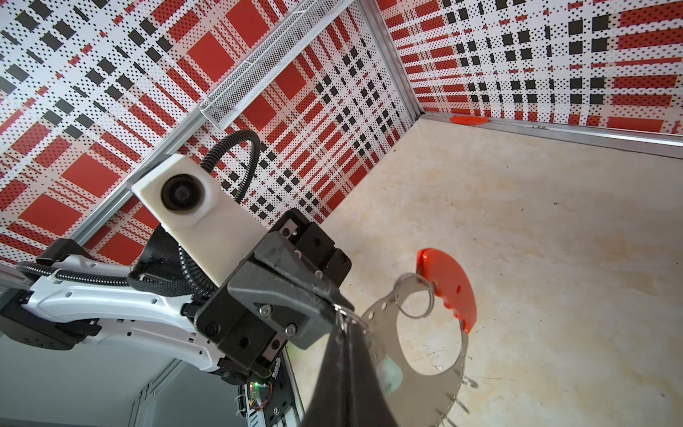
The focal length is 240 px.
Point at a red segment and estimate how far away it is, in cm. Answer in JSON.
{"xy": [89, 174], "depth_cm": 52.7}
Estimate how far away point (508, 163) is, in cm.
51.1
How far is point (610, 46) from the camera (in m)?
0.380
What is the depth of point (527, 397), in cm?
30.3
